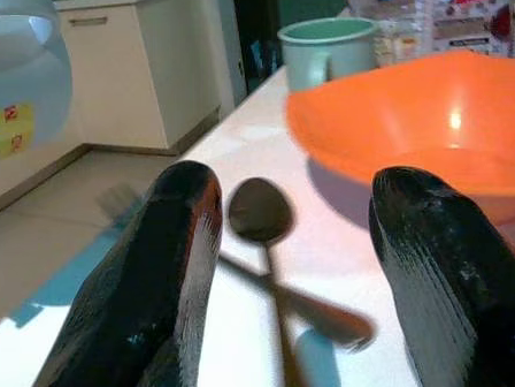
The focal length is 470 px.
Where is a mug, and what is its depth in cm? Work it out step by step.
Location: (323, 50)
Endpoints: (283, 59), (374, 40)
Span in pixels = sqrt((374 - 283)^2 + (59 - 40)^2) = 93 px
True span ≈ 7.3 cm
Depth = focal length * true span / span in pixels = 470 * 7.3 / 93 = 36.9 cm
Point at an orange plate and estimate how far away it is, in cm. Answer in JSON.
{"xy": [440, 109], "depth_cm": 31.8}
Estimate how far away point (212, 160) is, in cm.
35.5
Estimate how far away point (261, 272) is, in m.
0.236
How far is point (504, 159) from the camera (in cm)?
28.5
